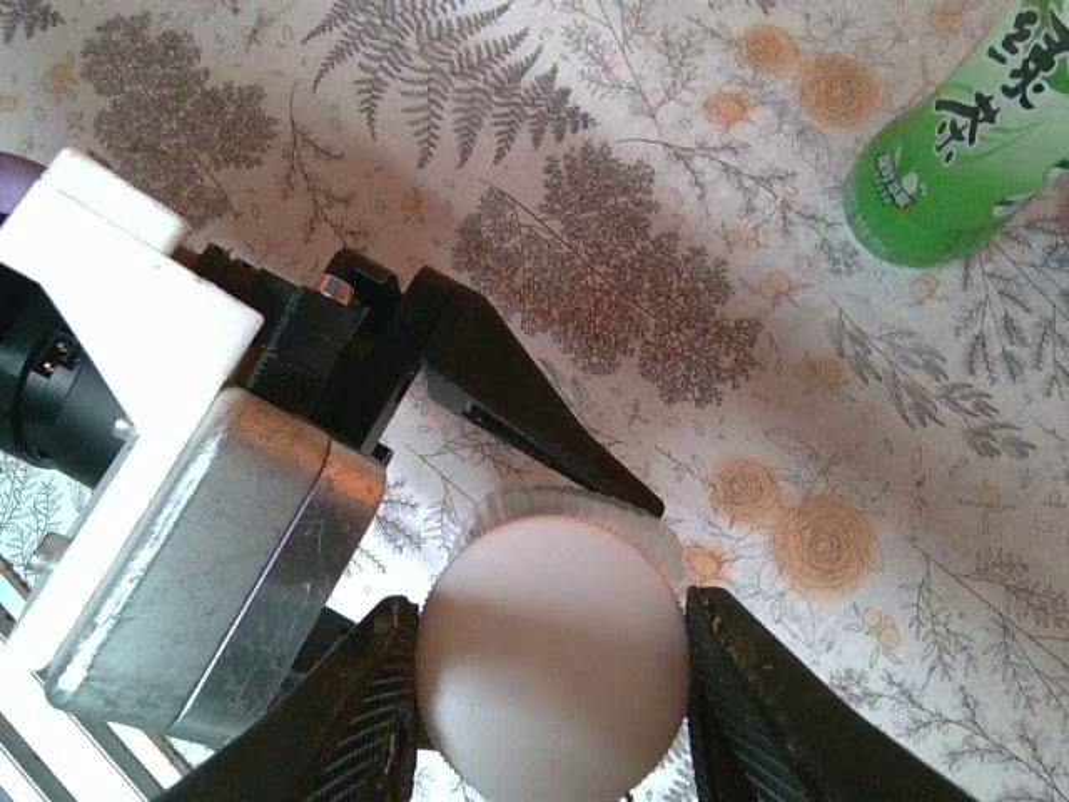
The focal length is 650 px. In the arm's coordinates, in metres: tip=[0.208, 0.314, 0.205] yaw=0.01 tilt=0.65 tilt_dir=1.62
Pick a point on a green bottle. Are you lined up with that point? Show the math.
Green bottle: pixel (944, 176)
Going straight down, the gripper lands at: (550, 624)
Error right in the image ≈ 0.146 m
Error up in the image ≈ 0.139 m
Image right, in the arm's axes = (cos(yaw), sin(yaw)) = (cos(0.01), sin(0.01)) = (1.000, 0.010)
Image up, in the arm's axes = (-sin(yaw), cos(yaw)) = (-0.010, 1.000)
Move = error right × image right + error up × image up = 0.146 × (1.000, 0.010) + 0.139 × (-0.010, 1.000) = (0.145, 0.140) m
Goal = tip + move = (0.208, 0.314) + (0.145, 0.140) = (0.353, 0.454) m
Distance to move = √(0.145² + 0.140²) = 0.202 m
Lined up (within 0.02 m)? 0.202 ≥ 0.02, so no
